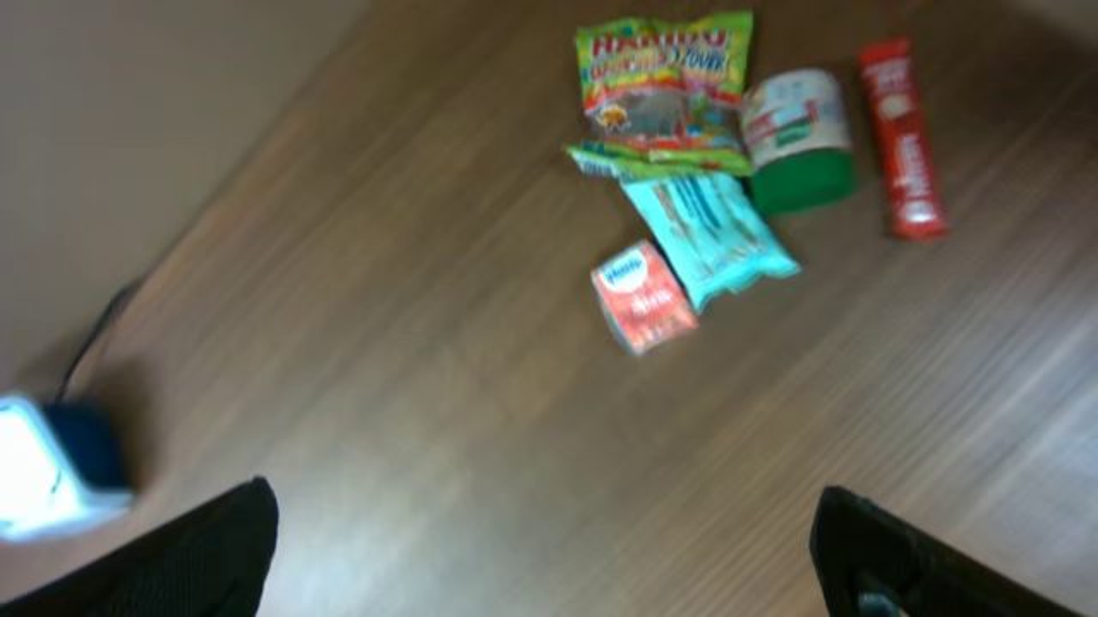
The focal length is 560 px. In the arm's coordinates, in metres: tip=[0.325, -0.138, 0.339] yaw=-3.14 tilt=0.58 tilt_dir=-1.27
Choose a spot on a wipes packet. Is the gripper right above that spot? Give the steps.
Wipes packet: at (717, 242)
Going straight down, the gripper lands at: (631, 405)
Gap right in the image ≈ 0.066 m
Gap up in the image ≈ 0.123 m
Image right, in the arm's axes = (cos(yaw), sin(yaw)) = (cos(-3.14), sin(-3.14)) = (-1.000, -0.002)
Image up, in the arm's axes = (-sin(yaw), cos(yaw)) = (0.002, -1.000)
Move = gap right × image right + gap up × image up = 0.066 × (-1.000, -0.002) + 0.123 × (0.002, -1.000) = (-0.066, -0.123) m
Goal = tip + move = (0.325, -0.138) + (-0.066, -0.123) = (0.259, -0.261) m
Length of the move = √((-0.066)² + (-0.123)²) = 0.140 m
Lined up (within 0.02 m)? 0.140 ≥ 0.02, so no
